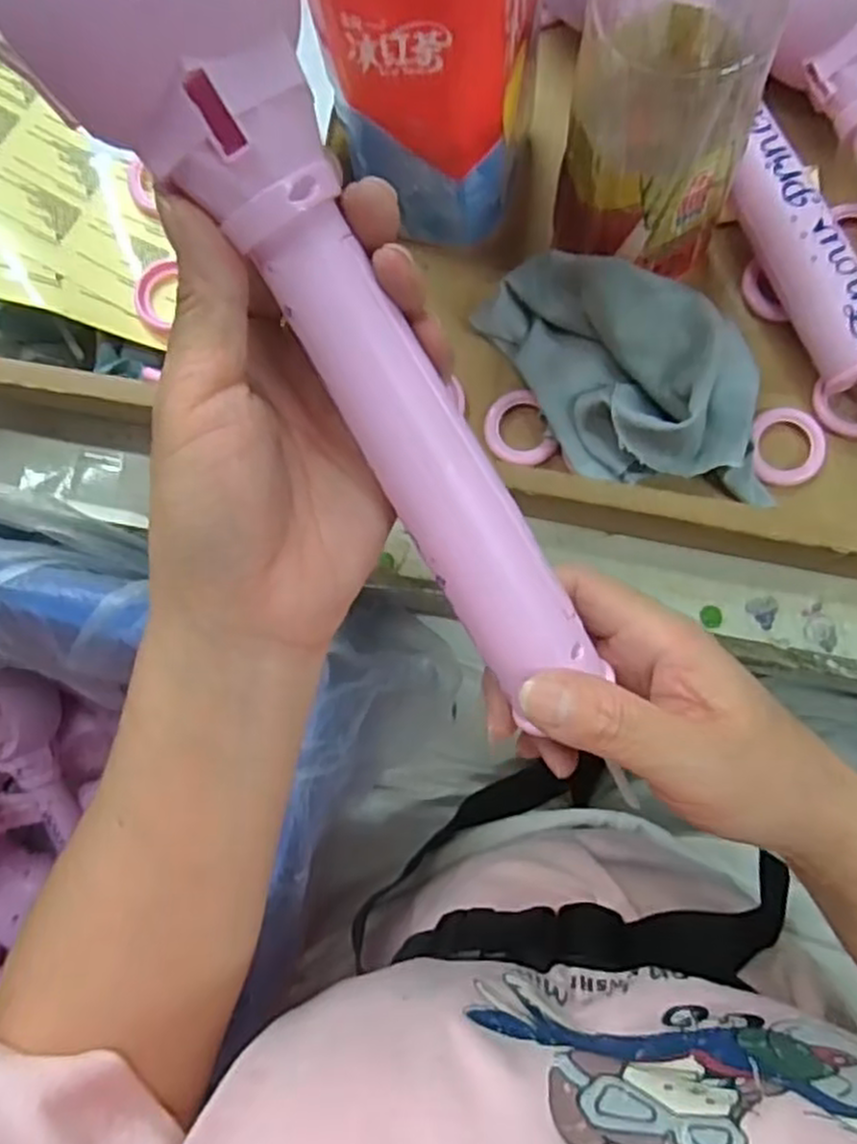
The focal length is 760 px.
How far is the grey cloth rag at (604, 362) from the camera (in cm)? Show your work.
Edges: (475, 328), (738, 330)
Real size ≈ 12.2 cm
Apparent size = sqrt((738 - 475)^2 + (330 - 328)^2) = 263 px
Depth = focal length * real size / apparent size = 760 * 12.2 / 263 = 35.3 cm
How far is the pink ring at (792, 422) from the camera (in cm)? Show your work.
Edges: (789, 407), (789, 488)
Real size ≈ 3.8 cm
Apparent size = 488 - 407 = 81 px
Depth = focal length * real size / apparent size = 760 * 3.8 / 81 = 35.7 cm
